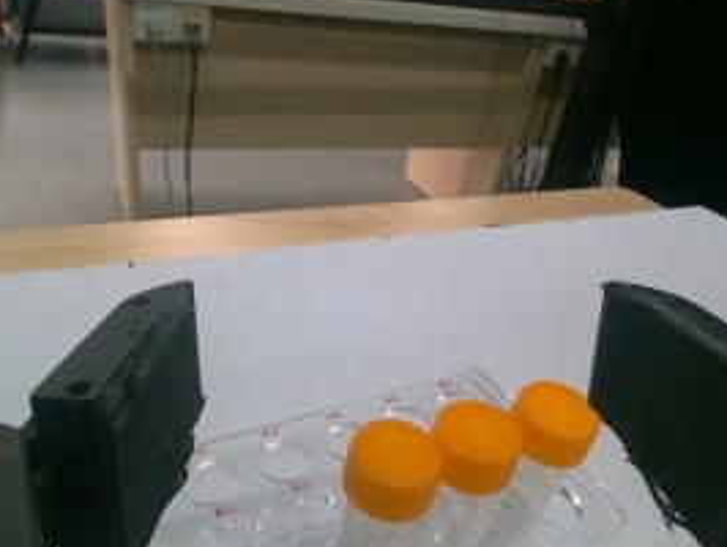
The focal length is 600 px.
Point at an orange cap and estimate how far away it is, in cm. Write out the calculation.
Pixel: (389, 477)
Edges: (379, 517), (405, 422)
Apparent span = √((405 − 379)² + (517 − 422)²) = 98 px
Physical span ≈ 2.1 cm
Depth = focal length × physical span ÷ apparent span = 600 × 2.1 ÷ 98 = 12.9 cm
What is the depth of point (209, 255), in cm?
42.6
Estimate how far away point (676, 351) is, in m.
0.082
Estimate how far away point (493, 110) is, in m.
1.763
